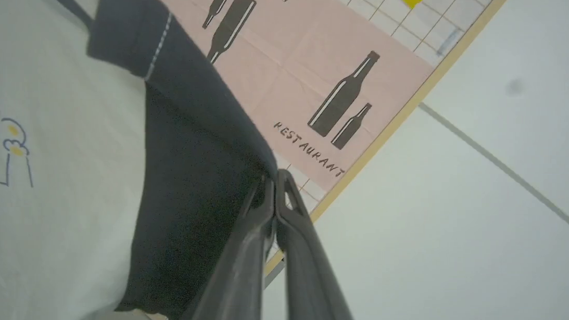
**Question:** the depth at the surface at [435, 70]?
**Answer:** Roughly 51.4 centimetres

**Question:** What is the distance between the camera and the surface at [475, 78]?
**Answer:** Roughly 64.1 centimetres

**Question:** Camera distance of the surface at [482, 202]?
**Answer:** Roughly 70.4 centimetres

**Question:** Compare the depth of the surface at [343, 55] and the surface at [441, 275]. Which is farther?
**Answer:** The surface at [441, 275]

